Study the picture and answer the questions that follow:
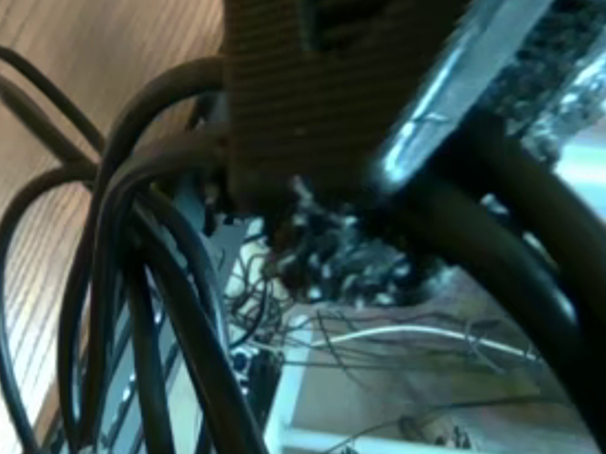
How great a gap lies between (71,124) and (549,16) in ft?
1.262

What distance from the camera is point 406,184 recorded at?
0.060 metres

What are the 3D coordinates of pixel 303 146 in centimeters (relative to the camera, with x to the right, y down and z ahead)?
(0.0, -0.7, 6.1)

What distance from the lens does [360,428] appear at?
1.852 metres

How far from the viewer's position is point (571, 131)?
7.4 cm

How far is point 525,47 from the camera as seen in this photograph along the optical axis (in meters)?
0.071

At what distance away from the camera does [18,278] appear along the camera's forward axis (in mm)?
384

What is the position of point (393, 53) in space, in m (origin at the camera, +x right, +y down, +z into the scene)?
(0.007, -0.015, 0.062)

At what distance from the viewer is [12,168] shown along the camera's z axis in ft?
1.260

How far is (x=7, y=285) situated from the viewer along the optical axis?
1.241ft

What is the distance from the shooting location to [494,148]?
0.064 m

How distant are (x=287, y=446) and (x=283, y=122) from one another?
185.6cm

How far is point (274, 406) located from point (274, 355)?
12.9 cm

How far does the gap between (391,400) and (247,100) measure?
184.2cm

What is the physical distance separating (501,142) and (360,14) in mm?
18

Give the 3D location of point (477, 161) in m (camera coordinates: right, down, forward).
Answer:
(0.015, -0.006, 0.064)

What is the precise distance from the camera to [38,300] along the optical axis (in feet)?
1.291
